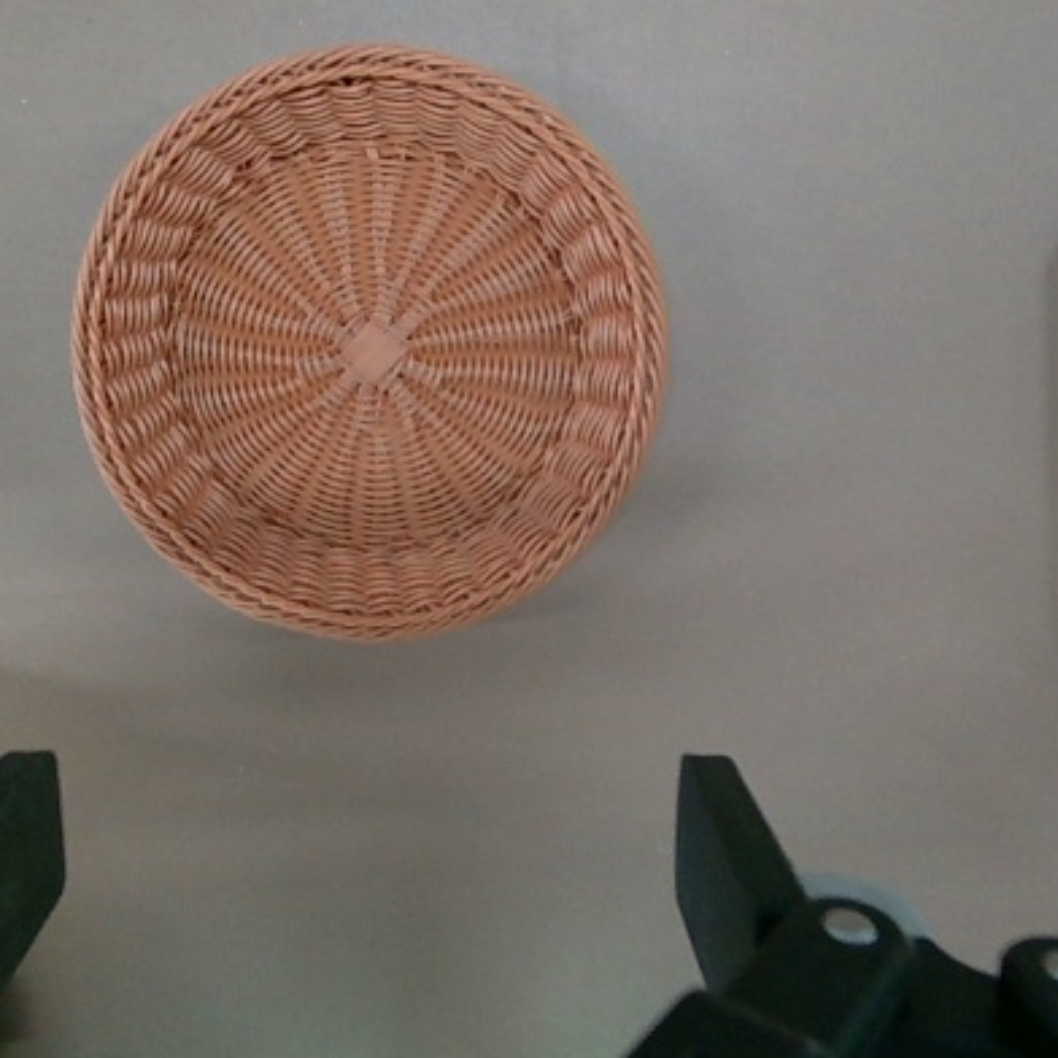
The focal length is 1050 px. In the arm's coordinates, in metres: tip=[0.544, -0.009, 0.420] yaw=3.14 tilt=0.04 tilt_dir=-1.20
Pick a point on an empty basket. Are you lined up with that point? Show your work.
Empty basket: pixel (368, 341)
Going straight down, the gripper lands at: (440, 437)
Gap right in the image ~ -0.038 m
Gap up in the image ~ 0.052 m
Image right, in the arm's axes = (cos(yaw), sin(yaw)) = (cos(3.14), sin(3.14)) = (-1.000, 0.002)
Image up, in the arm's axes = (-sin(yaw), cos(yaw)) = (-0.002, -1.000)
Move = gap right * image right + gap up * image up = -0.038 * (-1.000, 0.002) + 0.052 * (-0.002, -1.000) = (0.038, -0.052) m
New position = tip + move = (0.544, -0.009) + (0.038, -0.052) = (0.582, -0.061) m
Distance to move = sqrt(0.038**2 + (-0.052)**2) = 0.064 m
Lined up (within 0.02 m)? 0.064 >= 0.02, so no
